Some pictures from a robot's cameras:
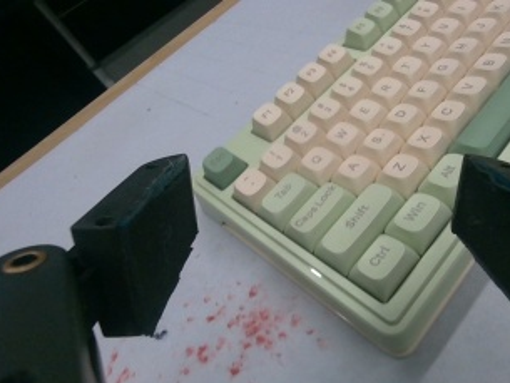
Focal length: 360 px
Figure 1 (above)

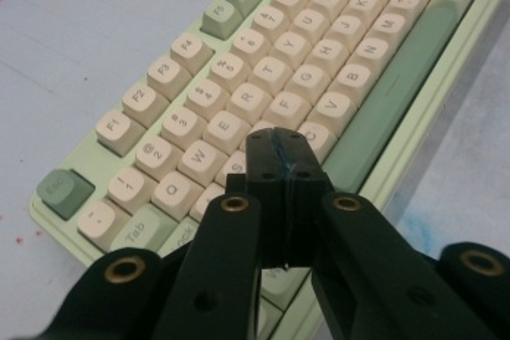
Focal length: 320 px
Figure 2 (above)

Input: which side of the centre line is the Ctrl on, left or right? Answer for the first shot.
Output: Right.
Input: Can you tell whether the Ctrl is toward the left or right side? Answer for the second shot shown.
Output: Left.
